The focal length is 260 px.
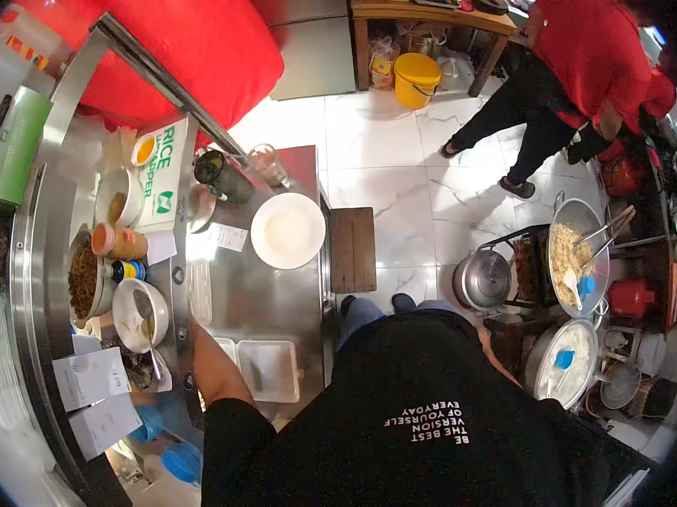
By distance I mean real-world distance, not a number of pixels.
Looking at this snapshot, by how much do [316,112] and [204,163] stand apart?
130.8cm

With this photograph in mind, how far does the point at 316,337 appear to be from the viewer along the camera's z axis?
66.1 cm

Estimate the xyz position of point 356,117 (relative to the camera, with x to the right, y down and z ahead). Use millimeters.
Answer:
(126, -889, 1545)

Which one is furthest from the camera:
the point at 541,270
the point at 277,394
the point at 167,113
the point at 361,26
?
the point at 361,26

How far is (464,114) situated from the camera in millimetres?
1496

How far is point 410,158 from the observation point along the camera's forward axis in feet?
4.776

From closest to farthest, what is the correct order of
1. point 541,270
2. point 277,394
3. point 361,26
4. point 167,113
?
point 167,113 < point 277,394 < point 541,270 < point 361,26

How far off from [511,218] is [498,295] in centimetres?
58.7

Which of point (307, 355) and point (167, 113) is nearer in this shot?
point (167, 113)

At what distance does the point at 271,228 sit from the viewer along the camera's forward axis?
26.36 inches

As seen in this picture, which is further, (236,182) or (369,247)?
(369,247)

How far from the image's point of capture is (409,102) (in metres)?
1.447

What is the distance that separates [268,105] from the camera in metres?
1.585

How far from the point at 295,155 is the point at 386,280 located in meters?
0.831

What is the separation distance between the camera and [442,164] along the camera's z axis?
4.771ft

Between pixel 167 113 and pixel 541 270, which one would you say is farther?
pixel 541 270

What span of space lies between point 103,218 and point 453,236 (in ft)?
5.168

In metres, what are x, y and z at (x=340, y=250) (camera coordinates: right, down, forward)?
(0.008, -0.013, 1.177)

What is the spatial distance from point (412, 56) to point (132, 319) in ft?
6.009

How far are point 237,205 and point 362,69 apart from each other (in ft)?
4.108

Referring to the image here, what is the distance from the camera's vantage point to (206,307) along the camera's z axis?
0.658m

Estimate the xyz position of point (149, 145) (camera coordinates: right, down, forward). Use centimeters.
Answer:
(-37.2, -21.6, 38.1)

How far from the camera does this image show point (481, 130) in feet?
3.765
